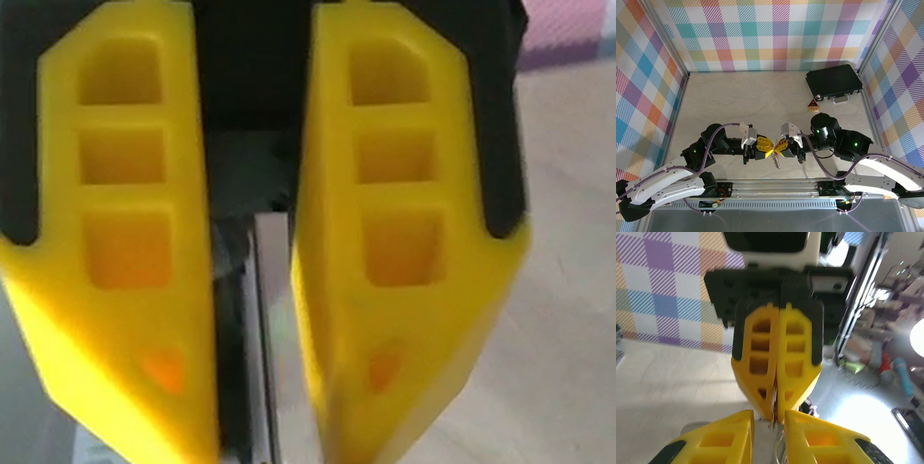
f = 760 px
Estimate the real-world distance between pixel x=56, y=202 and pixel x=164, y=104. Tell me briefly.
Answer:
roughly 1.8 cm
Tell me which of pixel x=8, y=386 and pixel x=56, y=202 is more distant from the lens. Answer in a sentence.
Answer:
Pixel x=8, y=386 is farther.
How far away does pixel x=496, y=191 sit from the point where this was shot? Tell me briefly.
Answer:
About 9.6 cm.
